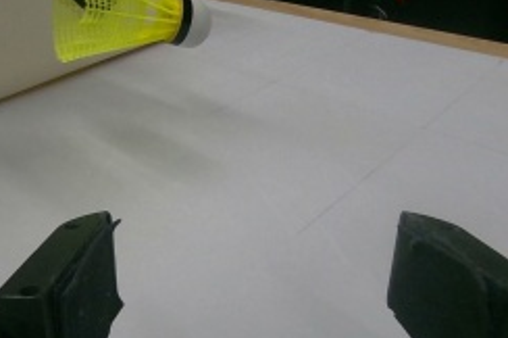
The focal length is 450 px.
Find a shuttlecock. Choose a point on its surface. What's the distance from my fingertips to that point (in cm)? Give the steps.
Where the fingertips would meet: pixel (253, 257), depth ≈ 11.2 cm
Shuttlecock: pixel (113, 15), depth ≈ 22.8 cm
Forward = object depth − fingertip depth = 22.8 − 11.2 = 11.6 cm
Right of the fingertips ≈ -6.1 cm
Down from the fingertips ≈ -11.5 cm
Distance = √(forward² + right² + down²) = √(11.6² + (-6.1)² + (-11.5)²) = 17.4 cm
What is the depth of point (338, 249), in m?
0.202
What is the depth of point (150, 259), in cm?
20.3
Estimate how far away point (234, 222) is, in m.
0.220
